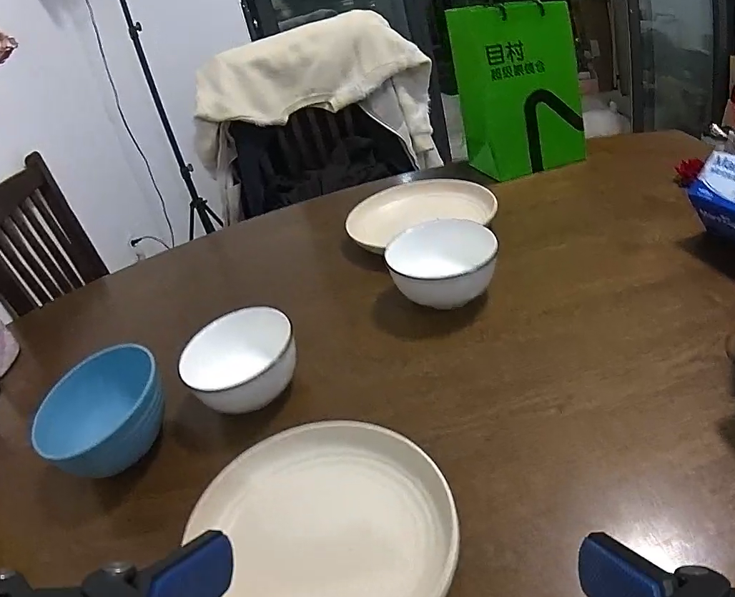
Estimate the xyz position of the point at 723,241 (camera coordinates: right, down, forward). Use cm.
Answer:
(45.3, -9.8, 57.7)

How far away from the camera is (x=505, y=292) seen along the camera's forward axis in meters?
0.57

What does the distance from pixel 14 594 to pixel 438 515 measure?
0.32m

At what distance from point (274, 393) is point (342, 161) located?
1217 mm

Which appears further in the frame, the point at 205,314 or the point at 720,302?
the point at 205,314

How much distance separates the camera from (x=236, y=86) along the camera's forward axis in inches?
56.06

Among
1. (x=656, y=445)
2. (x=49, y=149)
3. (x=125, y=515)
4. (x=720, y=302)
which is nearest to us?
(x=656, y=445)

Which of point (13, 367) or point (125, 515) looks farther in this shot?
point (13, 367)

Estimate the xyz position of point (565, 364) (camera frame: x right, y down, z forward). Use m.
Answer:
(0.182, 0.056, 0.463)

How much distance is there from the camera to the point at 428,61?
149.2 centimetres

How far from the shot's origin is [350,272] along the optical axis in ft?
2.22

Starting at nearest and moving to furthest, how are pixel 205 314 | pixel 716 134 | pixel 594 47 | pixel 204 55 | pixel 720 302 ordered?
pixel 720 302 → pixel 205 314 → pixel 204 55 → pixel 716 134 → pixel 594 47

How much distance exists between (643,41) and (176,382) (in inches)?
105.76

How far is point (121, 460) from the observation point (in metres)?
0.44

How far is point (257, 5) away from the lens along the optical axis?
1.90 meters

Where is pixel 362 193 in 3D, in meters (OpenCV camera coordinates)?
(-0.010, -0.176, 0.877)

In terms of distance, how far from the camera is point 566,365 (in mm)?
461

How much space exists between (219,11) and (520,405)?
1985 mm

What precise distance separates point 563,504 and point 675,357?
0.20m

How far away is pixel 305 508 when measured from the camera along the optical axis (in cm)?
38.3

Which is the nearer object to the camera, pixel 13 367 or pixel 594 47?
pixel 13 367

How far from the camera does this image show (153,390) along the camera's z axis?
46.8 cm

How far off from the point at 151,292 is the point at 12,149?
31.88 inches
